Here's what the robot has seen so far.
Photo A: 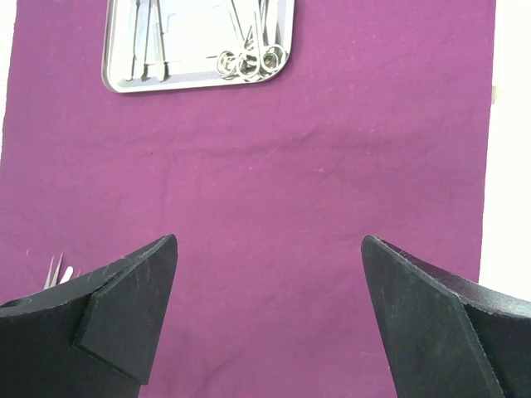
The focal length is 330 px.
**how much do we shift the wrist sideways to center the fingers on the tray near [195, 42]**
Roughly 3.4 inches to the left.

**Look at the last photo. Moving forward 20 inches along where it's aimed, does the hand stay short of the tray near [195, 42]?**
Nope.

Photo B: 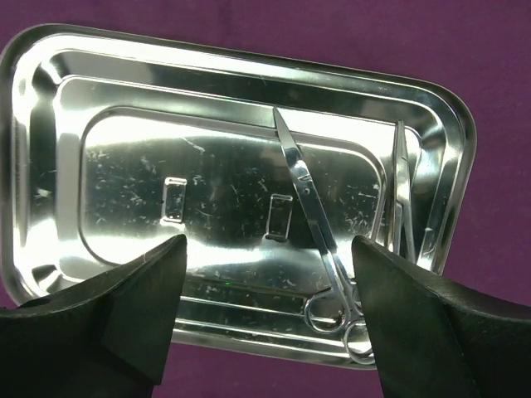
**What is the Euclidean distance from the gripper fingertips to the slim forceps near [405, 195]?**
3.1 inches in a straight line.

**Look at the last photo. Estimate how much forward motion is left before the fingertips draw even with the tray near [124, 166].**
1.8 inches or so.

